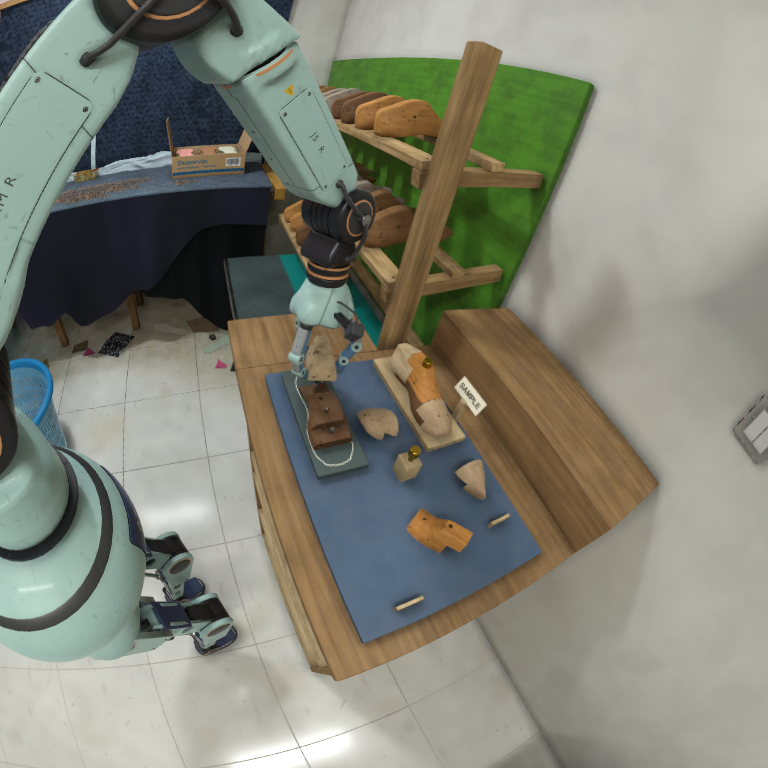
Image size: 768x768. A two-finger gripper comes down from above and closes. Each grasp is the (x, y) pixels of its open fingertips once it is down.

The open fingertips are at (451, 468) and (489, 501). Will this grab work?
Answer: Yes

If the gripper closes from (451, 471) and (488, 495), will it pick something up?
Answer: Yes

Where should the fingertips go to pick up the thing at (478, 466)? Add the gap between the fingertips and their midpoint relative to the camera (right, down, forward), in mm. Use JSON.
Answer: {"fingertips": [[448, 479], [487, 479]], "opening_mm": 73, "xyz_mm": [139, 157, 577]}

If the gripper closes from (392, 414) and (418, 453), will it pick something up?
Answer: No

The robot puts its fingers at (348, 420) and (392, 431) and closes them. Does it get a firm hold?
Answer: No

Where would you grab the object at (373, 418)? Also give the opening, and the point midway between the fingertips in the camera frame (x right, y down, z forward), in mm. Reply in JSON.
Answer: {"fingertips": [[355, 431], [398, 418]], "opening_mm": 86, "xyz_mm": [-10, 69, 618]}

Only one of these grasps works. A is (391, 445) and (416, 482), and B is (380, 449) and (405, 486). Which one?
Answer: A

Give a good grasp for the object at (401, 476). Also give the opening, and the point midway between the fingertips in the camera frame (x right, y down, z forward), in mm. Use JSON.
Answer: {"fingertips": [[392, 451], [427, 468]], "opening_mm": 59, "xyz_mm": [39, 116, 544]}

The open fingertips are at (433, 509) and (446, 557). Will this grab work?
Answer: Yes

